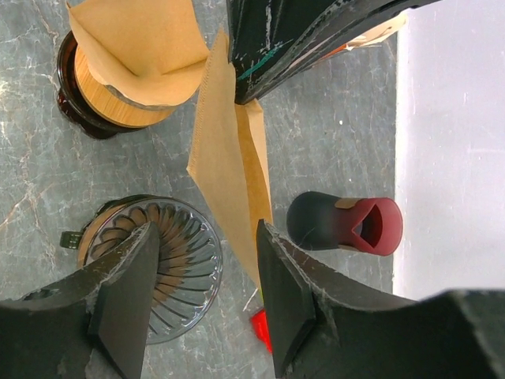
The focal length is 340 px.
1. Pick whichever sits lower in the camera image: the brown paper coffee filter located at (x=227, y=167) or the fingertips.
the fingertips
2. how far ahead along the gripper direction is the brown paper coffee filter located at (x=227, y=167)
1.1 inches
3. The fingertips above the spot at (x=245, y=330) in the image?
yes
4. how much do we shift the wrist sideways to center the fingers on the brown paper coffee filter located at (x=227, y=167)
0.4 inches right
